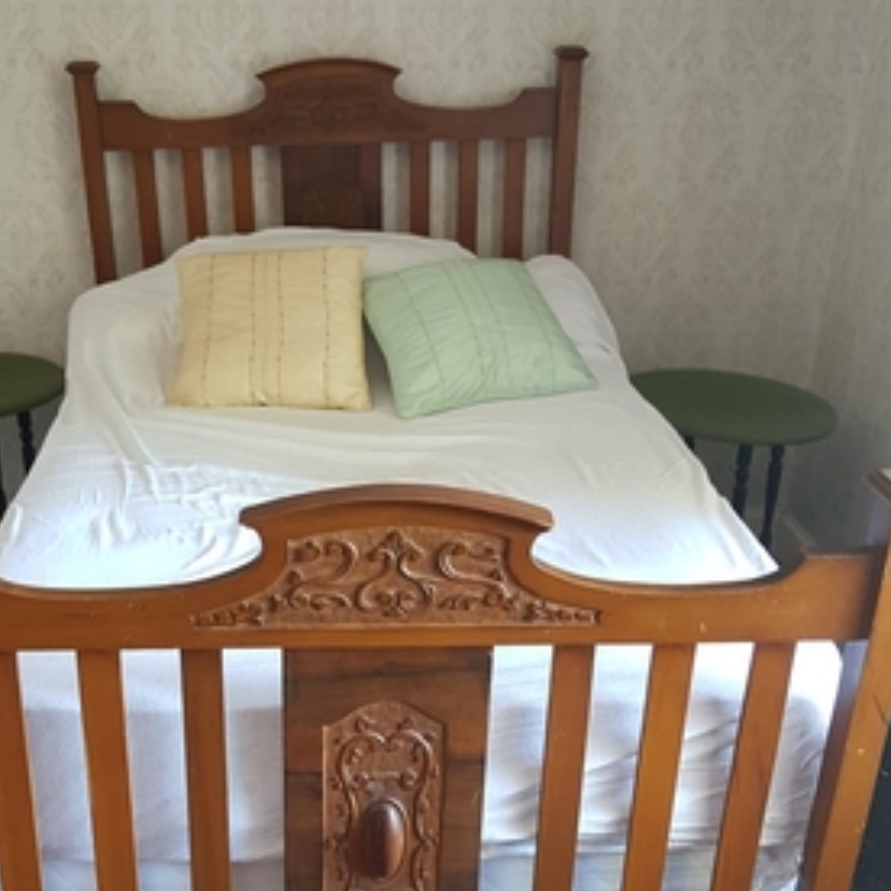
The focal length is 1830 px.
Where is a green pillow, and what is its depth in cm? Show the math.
Position in the image: (469, 337)
Endpoints: (366, 314), (582, 359)
Apparent size = √((582 − 366)² + (359 − 314)²) = 221 px
Real size ≈ 43.3 cm
Distance from the camera = focal length × real size ÷ apparent size = 1830 × 43.3 ÷ 221 = 358.5 cm
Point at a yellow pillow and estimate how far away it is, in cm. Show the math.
Position in the image: (272, 330)
Endpoints: (182, 340), (363, 321)
Apparent size = √((363 − 182)² + (340 − 321)²) = 182 px
Real size ≈ 35.9 cm
Distance from the camera = focal length × real size ÷ apparent size = 1830 × 35.9 ÷ 182 = 361.0 cm
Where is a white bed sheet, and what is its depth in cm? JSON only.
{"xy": [195, 531], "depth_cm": 300.8}
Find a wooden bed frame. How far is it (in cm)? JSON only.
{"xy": [369, 718], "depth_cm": 247.7}
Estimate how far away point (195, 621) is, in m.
2.40
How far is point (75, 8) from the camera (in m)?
3.90
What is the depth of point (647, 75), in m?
4.00
